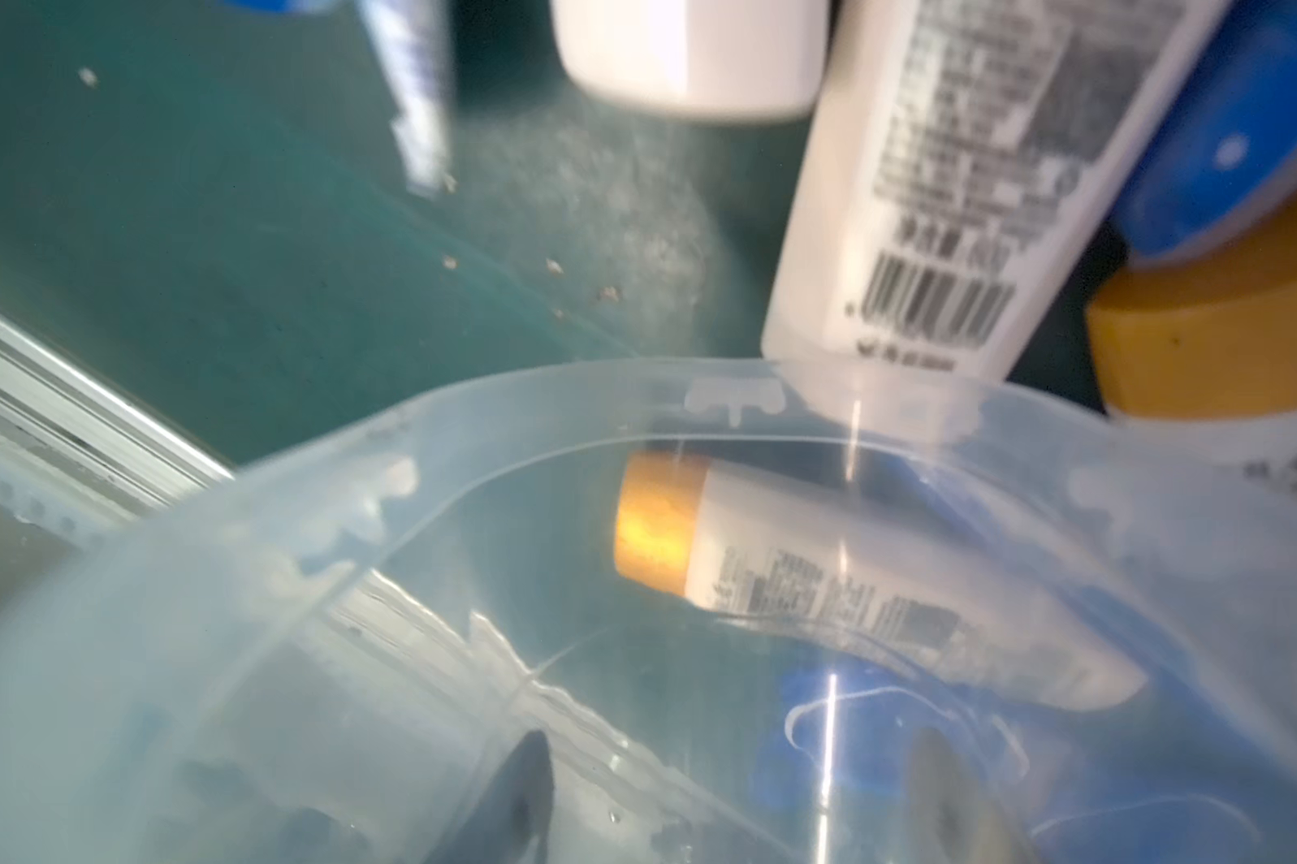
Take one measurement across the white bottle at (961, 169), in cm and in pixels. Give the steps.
True span ≈ 3.8 cm
Edge pixels: (812, 133), (1109, 206)
Span in the image = √((1109 - 812)² + (206 - 133)²) = 306 px
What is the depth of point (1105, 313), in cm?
8.2
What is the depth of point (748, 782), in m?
0.21
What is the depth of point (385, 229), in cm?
11.4
